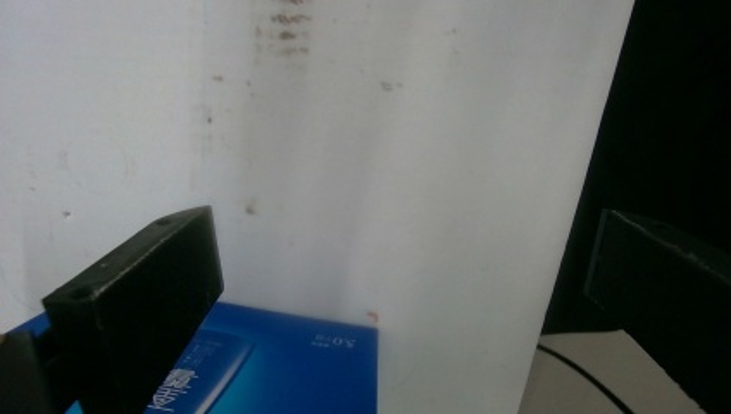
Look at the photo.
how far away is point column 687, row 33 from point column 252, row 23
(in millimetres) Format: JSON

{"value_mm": 308}

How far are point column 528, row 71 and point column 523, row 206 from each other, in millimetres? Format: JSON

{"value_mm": 100}

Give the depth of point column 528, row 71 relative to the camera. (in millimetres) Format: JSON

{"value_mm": 269}

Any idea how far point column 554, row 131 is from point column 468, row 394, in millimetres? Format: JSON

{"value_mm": 237}

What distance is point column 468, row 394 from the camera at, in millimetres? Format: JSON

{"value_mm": 335}

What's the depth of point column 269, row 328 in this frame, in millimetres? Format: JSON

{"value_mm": 294}

